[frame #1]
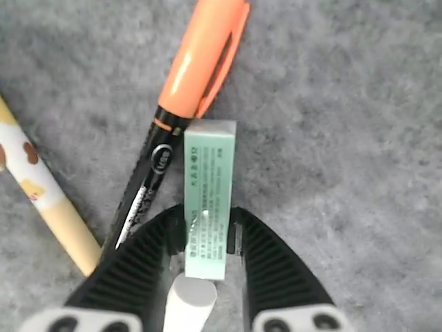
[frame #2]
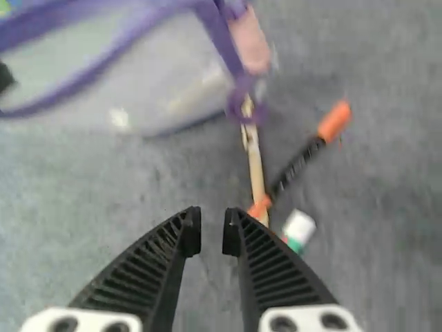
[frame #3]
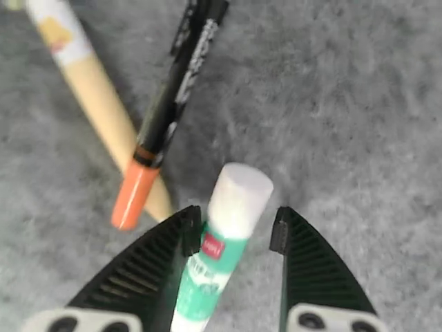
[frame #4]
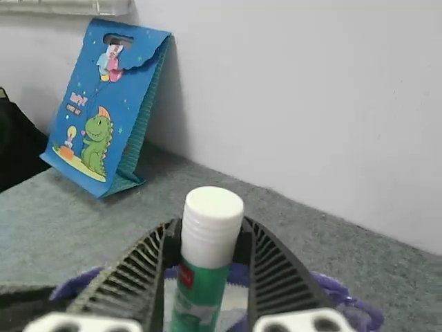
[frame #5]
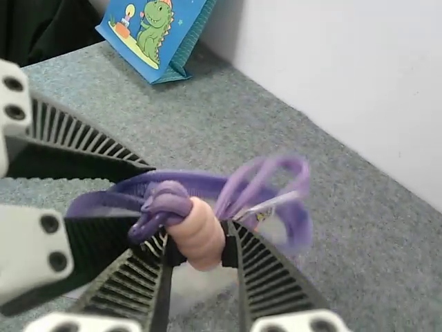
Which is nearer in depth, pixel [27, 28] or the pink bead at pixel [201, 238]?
The pink bead at pixel [201, 238].
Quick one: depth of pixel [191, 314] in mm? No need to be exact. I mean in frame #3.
137 millimetres.
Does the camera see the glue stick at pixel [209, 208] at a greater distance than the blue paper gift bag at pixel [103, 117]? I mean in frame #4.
Nope.
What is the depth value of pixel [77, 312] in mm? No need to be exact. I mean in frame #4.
74 millimetres.
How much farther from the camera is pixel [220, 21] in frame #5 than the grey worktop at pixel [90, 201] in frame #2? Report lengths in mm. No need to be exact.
230 millimetres.
